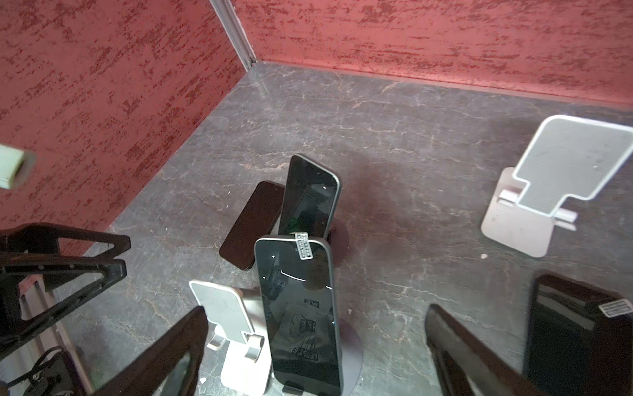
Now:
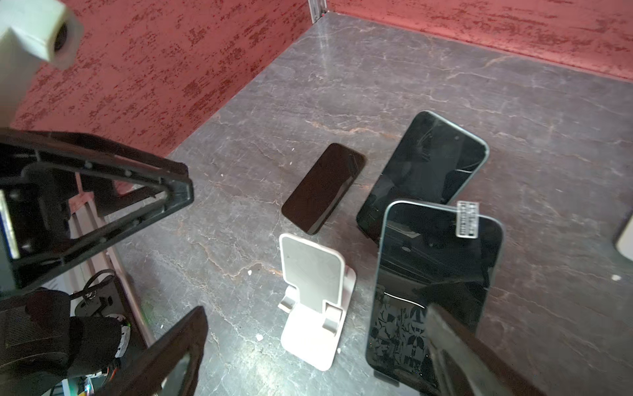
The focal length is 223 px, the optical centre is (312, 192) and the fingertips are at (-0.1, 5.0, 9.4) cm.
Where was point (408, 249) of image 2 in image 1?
[283, 273]
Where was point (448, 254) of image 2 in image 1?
[305, 272]
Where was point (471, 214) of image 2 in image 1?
[304, 240]
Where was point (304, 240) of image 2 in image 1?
[208, 283]
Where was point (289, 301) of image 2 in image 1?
[218, 338]
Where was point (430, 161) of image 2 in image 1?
[308, 194]
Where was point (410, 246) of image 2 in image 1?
[283, 271]
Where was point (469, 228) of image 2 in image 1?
[306, 251]
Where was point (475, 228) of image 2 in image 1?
[310, 251]
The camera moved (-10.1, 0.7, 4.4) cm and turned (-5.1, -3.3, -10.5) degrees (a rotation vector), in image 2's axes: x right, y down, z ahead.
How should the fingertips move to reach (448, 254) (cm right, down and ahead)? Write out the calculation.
In image 1: (305, 272)
Lens distortion: small
With the camera's turn undone = (305, 272) rotated by (5.1, 3.3, 10.5) degrees = (306, 249)
Disparity in x = 306 − 448 = -142 px
Pixels from centre = 306 − 312 = -6 px
Depth = (focal length × move right − pixels from centre × move ahead) / disparity = (223 × (-10.1) − (-6) × 4.4) / (-142) = (-2252.3 − (-26.4)) / (-142) = -2225.9 / (-142) = 15.7 cm
Right of the camera ≈ 9.6 cm
Down from the camera ≈ 4.1 cm
From the fingertips = (right, down, depth) − fingertips = (9.6, 4.1, 15.7) − (-0.1, 5.0, 9.4) = (9.7, -0.9, 6.3) cm
Would the fingertips close on that exact spot? no
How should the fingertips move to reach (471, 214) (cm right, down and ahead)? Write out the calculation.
In image 1: (304, 240)
Lens distortion: small
With the camera's turn undone = (304, 240) rotated by (5.1, 3.3, 10.5) degrees = (310, 219)
Disparity in x = 310 − 471 = -161 px
Pixels from centre = 310 − 312 = -2 px
Depth = (focal length × move right − pixels from centre × move ahead) / disparity = (223 × (-10.1) − (-2) × 4.4) / (-161) = (-2252.3 − (-8.8)) / (-161) = -2243.5 / (-161) = 13.9 cm
Right of the camera = (x − centre x) × depth / focal length = (471 − 312) × 13.9 / 223 = 9.9 cm
Down from the camera = (y − centre y) × depth / focal length = (214 − 192) × 13.9 / 223 = 1.4 cm
From the fingertips = (right, down, depth) − fingertips = (9.9, 1.4, 13.9) − (-0.1, 5.0, 9.4) = (10.0, -3.6, 4.5) cm
Would the fingertips close on that exact spot? no
